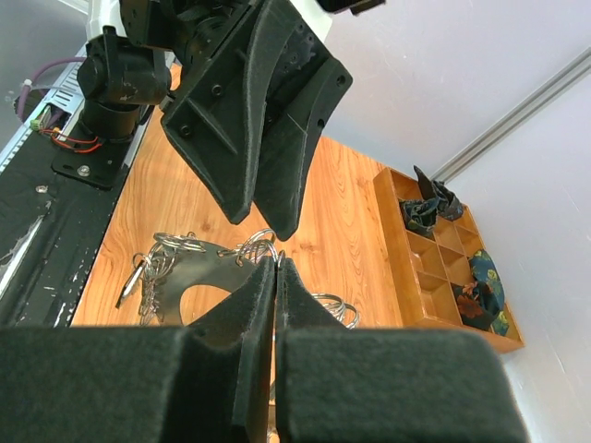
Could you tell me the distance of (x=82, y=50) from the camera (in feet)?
1.822

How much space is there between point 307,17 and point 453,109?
2.369 ft

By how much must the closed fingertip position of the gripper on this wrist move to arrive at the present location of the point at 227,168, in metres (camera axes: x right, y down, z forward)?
(-0.028, -0.046, 0.041)

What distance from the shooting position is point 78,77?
418mm

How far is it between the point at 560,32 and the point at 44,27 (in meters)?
0.925

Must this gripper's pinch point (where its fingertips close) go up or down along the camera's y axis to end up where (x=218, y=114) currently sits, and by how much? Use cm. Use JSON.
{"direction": "up", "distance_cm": 7.9}

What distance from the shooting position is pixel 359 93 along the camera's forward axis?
79.3 cm

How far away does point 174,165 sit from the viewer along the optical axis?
1.724 ft

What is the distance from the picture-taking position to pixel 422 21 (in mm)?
678

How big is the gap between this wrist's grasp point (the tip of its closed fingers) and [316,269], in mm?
415

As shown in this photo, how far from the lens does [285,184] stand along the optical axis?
21.4 centimetres

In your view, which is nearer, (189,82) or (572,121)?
(189,82)

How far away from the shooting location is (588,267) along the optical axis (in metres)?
0.621

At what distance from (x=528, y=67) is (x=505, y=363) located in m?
0.608

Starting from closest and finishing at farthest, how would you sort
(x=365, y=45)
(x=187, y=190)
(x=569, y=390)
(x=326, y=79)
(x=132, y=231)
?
(x=326, y=79), (x=132, y=231), (x=187, y=190), (x=569, y=390), (x=365, y=45)

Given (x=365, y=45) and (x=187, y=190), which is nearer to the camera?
(x=187, y=190)

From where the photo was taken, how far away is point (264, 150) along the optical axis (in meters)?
0.236

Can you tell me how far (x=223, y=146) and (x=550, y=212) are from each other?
0.751m

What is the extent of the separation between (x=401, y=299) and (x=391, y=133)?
439 millimetres

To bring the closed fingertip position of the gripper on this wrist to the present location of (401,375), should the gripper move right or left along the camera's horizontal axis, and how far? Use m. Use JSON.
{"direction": "right", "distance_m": 0.016}

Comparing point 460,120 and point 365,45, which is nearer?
point 365,45

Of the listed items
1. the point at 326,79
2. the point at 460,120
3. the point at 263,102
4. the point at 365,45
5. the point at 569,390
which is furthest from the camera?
the point at 460,120

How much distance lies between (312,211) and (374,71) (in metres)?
0.350

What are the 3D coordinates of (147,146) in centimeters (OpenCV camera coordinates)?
(-21.1, -10.6, 52.0)

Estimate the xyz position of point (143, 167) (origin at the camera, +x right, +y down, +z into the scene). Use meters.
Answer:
(-0.206, -0.071, 0.495)

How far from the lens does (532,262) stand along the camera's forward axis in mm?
708

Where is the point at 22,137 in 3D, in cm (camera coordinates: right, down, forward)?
(-32.3, -9.7, 42.5)
